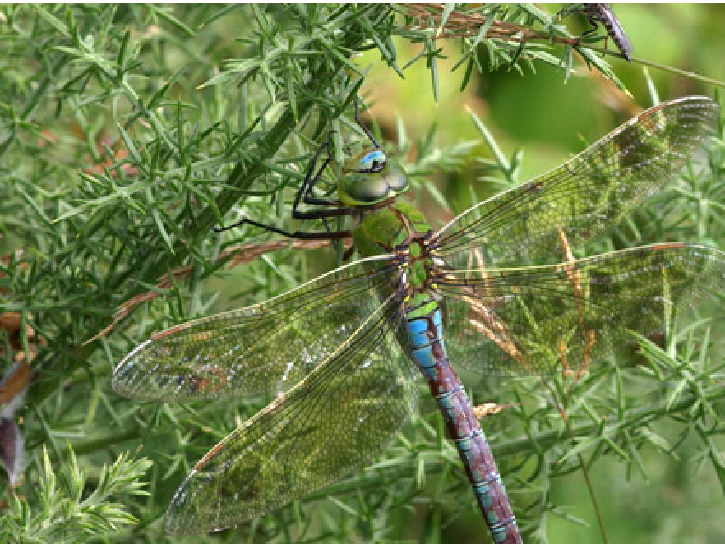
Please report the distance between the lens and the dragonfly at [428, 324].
about 21.4 centimeters
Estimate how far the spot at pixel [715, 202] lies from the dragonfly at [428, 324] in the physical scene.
about 5.0 centimeters
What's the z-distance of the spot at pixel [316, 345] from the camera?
about 20.7 centimeters
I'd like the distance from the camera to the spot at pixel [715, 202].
about 22.6 centimeters
